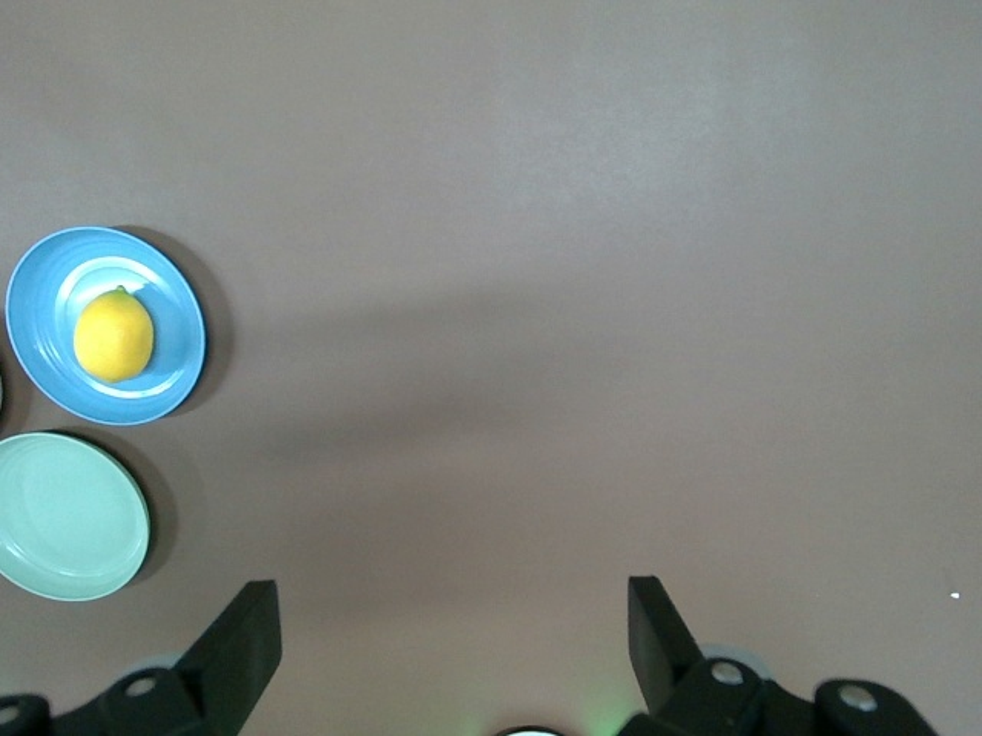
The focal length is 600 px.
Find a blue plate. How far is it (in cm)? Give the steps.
Location: (46, 293)
Edge pixels: (21, 262), (192, 390)
Apparent size = √((192 − 21)² + (390 − 262)²) = 214 px
Actual size ≈ 20.0 cm
Distance = focal length × actual size ÷ apparent size = 600 × 20.0 ÷ 214 = 56.1 cm
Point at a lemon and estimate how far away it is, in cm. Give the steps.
Location: (115, 336)
Edge pixels: (83, 368), (145, 306)
Apparent size = √((145 − 83)² + (368 − 306)²) = 88 px
Actual size ≈ 8.0 cm
Distance = focal length × actual size ÷ apparent size = 600 × 8.0 ÷ 88 = 54.5 cm
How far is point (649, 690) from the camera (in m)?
0.130
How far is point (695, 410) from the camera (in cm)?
59.0
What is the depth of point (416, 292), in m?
0.578
